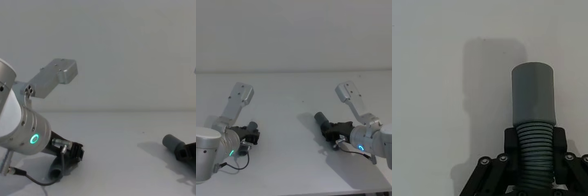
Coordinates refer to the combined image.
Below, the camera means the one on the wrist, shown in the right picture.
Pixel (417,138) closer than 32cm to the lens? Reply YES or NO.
YES
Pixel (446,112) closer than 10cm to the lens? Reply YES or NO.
NO
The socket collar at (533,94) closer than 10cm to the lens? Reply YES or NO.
NO
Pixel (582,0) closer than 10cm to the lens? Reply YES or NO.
NO
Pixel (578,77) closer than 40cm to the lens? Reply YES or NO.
YES
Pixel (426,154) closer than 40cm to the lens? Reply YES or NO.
YES
